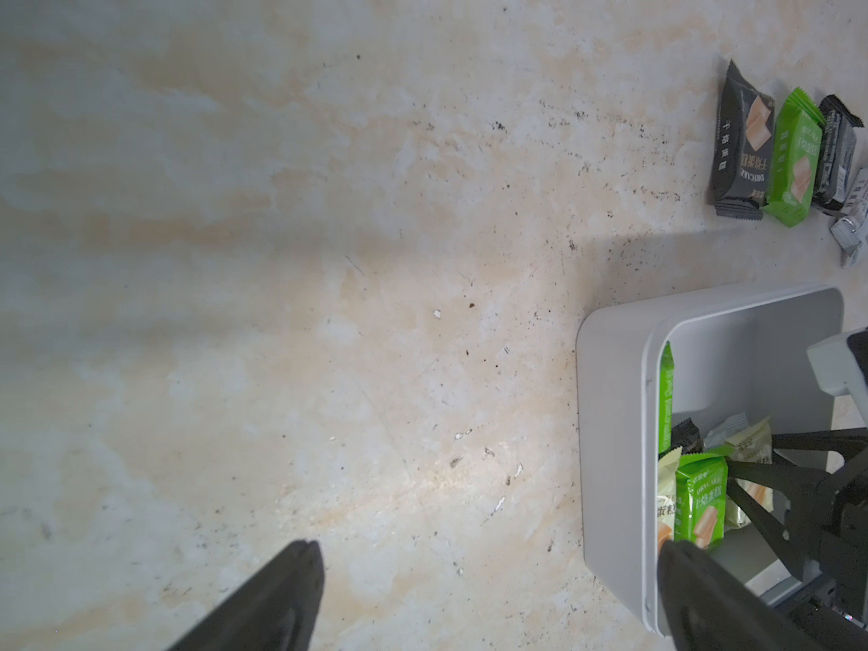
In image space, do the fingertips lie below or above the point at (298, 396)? Below.
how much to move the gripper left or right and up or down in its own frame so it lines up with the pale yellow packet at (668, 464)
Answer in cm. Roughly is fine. Right: 12cm, down: 9cm.
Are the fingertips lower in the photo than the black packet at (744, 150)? Yes.
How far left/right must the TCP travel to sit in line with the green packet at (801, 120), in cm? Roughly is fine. Right: 24cm.
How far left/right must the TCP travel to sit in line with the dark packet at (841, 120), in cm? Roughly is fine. Right: 30cm.
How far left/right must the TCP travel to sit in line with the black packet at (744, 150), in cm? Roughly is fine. Right: 18cm.
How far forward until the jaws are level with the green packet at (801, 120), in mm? Approximately 243mm.
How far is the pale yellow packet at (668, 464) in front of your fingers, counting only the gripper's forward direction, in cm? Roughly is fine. Approximately 11cm.
